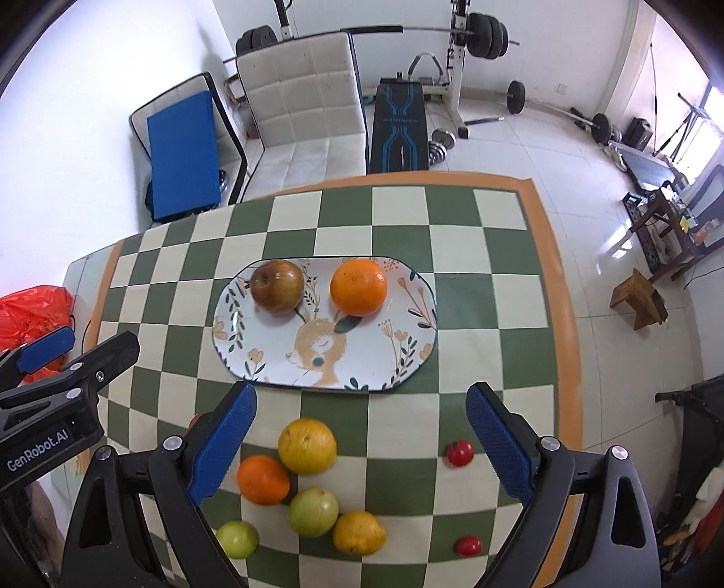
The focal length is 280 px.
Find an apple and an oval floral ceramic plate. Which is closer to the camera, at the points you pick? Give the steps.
Apple: pixel (277, 282), depth ≈ 29.3 cm
Oval floral ceramic plate: pixel (315, 346), depth ≈ 32.3 cm
Comparison: 29.3 < 32.3
Answer: apple
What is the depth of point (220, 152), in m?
0.860
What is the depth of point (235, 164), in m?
0.914
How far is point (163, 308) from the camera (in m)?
0.378
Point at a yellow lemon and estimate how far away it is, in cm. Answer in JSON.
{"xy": [307, 443], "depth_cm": 24.3}
